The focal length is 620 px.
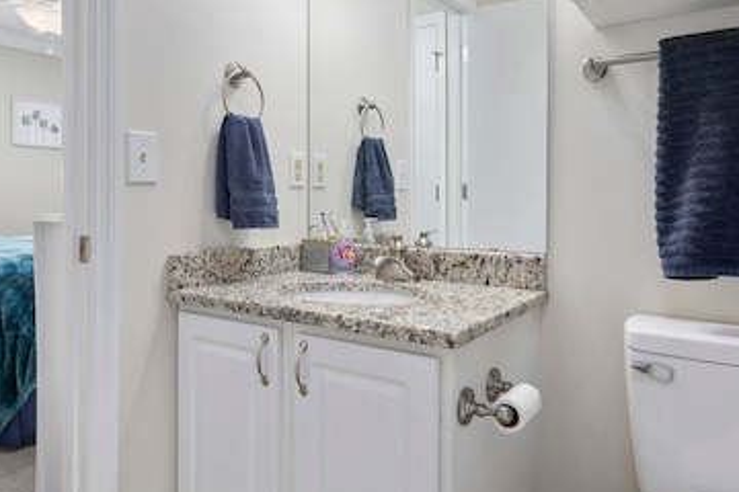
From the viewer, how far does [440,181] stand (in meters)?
1.84

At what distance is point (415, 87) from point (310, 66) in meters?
0.38

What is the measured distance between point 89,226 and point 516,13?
1222 mm

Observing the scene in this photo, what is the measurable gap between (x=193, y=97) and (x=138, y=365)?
0.72m

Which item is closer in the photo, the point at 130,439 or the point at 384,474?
the point at 384,474

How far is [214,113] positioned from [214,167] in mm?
151

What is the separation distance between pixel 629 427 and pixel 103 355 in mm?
1272

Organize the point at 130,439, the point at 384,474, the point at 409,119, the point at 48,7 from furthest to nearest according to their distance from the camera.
the point at 48,7, the point at 409,119, the point at 130,439, the point at 384,474

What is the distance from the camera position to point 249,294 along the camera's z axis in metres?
1.56

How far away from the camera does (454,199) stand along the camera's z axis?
181cm

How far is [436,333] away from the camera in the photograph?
3.81ft

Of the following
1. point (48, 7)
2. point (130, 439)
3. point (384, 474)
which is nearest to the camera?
point (384, 474)

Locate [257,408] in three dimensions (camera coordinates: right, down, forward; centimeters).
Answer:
(-26, 38, 148)

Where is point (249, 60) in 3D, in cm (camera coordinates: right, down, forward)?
(-36, -56, 181)

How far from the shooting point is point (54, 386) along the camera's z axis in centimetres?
185

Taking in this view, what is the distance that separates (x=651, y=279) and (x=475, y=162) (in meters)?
0.56

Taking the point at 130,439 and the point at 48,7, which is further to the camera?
the point at 48,7

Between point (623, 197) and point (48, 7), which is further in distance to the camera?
point (48, 7)

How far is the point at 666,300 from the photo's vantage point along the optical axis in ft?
4.82

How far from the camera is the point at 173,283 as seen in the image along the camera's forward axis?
162cm

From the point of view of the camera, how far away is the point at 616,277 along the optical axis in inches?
59.9

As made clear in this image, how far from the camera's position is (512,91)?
1664 mm

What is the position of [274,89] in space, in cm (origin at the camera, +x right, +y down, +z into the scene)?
(-30, -50, 190)
